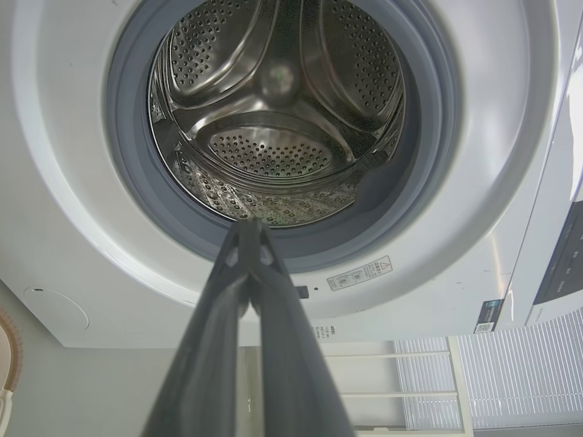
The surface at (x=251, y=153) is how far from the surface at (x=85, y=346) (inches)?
Approximately 20.5in.
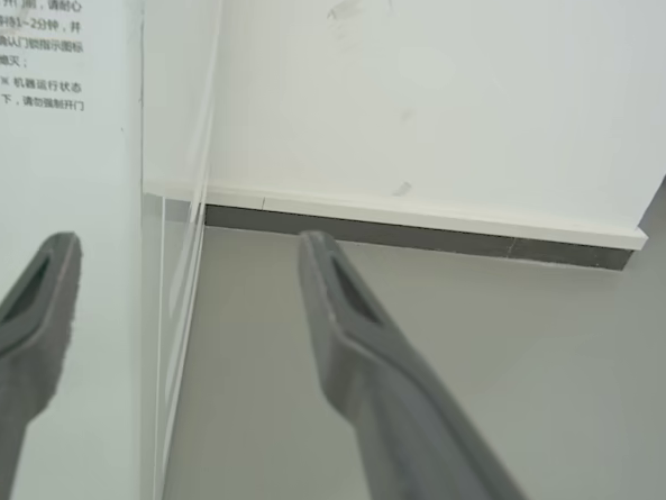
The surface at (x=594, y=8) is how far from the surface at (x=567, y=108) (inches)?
Approximately 5.2in.
